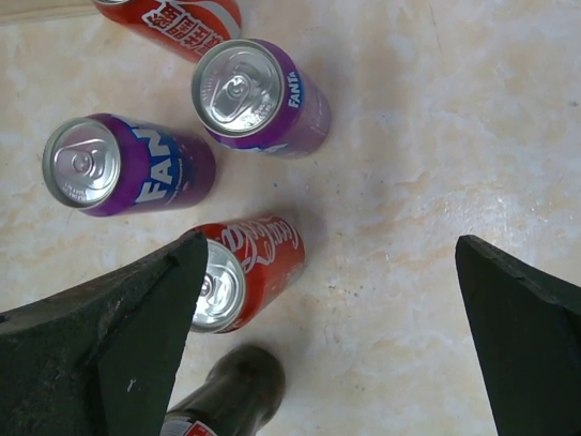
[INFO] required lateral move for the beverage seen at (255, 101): Left.
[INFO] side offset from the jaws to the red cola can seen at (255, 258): 4.6 cm left.
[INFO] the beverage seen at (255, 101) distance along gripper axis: 10.1 cm.
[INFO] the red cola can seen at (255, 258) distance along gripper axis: 4.1 cm.
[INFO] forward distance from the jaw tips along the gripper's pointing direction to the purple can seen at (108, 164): 8.4 cm.
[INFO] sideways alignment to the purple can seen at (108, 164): 13.2 cm left.
